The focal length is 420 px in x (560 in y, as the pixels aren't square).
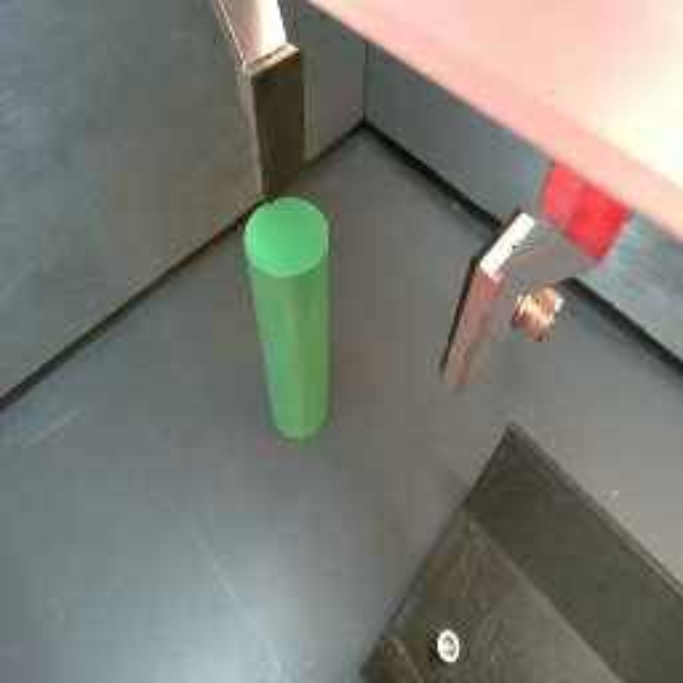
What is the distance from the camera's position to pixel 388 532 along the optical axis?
0.21 m

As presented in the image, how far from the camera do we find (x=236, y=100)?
0.29 m

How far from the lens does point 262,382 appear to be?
0.25 m

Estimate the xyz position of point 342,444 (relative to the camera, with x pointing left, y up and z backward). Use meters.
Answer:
(-0.005, -0.041, -0.231)

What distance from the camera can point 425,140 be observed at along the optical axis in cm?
32.5

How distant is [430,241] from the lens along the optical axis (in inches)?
11.89

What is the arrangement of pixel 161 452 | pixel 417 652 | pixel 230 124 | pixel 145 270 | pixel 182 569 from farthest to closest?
pixel 230 124
pixel 145 270
pixel 161 452
pixel 182 569
pixel 417 652

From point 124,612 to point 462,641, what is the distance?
0.15 metres

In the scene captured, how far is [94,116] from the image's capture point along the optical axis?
0.25 metres

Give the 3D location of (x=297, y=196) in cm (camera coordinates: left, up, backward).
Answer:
(2.8, 8.6, -32.1)

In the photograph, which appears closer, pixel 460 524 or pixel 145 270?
pixel 460 524

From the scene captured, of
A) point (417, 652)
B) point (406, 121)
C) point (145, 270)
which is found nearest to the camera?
point (417, 652)

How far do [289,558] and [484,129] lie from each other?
0.836ft

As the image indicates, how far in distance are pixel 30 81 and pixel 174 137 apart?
0.252 feet

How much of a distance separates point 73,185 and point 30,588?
163 mm

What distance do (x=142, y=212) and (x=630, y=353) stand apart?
0.32 meters

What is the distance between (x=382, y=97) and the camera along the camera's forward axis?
33.9 centimetres

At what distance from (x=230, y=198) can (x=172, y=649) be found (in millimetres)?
210

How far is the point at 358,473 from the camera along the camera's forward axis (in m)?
0.22

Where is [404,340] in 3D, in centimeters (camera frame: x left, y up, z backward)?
(-4.4, 0.2, -26.3)

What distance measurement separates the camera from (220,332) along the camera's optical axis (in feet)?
0.86

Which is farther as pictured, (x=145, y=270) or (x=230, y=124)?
(x=230, y=124)
